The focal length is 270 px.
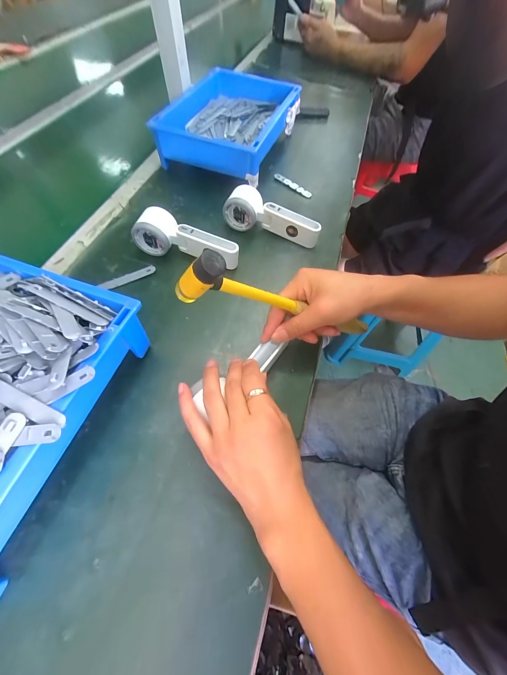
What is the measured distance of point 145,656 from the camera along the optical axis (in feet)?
0.732

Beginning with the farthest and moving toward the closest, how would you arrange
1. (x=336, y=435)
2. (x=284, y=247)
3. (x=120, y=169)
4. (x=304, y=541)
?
(x=120, y=169), (x=284, y=247), (x=336, y=435), (x=304, y=541)

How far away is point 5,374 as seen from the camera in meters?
0.241

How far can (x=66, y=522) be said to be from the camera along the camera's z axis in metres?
0.266

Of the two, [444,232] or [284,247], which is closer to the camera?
[284,247]

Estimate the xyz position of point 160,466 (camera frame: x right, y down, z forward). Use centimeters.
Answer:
(-10.3, 14.4, 29.5)

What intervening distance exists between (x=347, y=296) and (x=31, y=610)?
0.418 m

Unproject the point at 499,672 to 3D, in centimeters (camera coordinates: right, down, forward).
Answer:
(26.8, 36.6, 29.0)

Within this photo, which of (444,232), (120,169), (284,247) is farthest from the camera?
(120,169)

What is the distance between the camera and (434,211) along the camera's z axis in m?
0.633

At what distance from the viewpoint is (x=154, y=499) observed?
11.01 inches

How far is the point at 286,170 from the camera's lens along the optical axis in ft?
1.930

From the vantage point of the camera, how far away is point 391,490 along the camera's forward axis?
388 mm

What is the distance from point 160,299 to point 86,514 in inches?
10.80

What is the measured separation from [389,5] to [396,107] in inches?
23.86

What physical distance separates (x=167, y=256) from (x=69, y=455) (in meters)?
0.307

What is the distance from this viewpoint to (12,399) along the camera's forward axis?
0.231 m

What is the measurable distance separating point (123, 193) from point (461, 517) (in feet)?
2.375

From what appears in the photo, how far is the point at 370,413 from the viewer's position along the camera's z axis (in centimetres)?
42.4

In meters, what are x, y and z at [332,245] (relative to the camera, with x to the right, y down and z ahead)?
(0.141, -0.165, 0.477)

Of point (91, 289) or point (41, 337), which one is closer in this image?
point (41, 337)

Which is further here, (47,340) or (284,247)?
(284,247)

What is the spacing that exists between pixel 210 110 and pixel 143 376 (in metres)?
0.630
